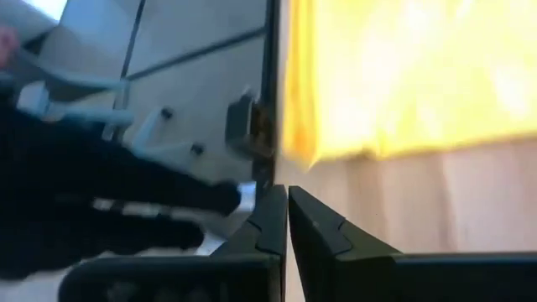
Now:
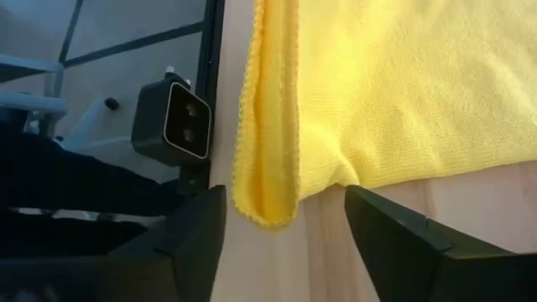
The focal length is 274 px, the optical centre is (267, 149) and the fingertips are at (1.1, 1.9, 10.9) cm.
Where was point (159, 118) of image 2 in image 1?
[246, 126]
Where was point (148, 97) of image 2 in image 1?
[234, 113]
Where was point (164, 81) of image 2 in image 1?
[243, 101]
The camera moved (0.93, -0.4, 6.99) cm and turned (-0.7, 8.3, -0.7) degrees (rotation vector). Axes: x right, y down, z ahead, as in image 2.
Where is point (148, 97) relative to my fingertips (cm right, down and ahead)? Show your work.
In image 1: (234, 113)
Lens distortion: small
Corrected for the turn = (234, 113) rotated by (0.7, -8.3, 0.7) degrees = (193, 108)
Shift in x = 193 - 148 = 45 px
Pixels from centre = 193 - 267 = -74 px
Depth = (focal length · move right - pixels from centre · move ahead) / shift = (274 · 0.93 - (-74) · 6.99) / 45 = (254.82 - (-517.26)) / 45 = 772.08 / 45 = 17.2 cm
Right of the camera = (x - centre x) · depth / focal length = (148 - 267) · 17.2 / 274 = -7.5 cm
Down from the camera = (y - centre y) · depth / focal length = (97 - 149) · 17.2 / 274 = -3.3 cm
From the fingertips = (right, down, depth) - fingertips = (-7.5, -3.3, 17.2) - (1.1, 1.9, 10.9) = (-8.6, -5.2, 6.3) cm
If I closed now, would that point be between the fingertips? no
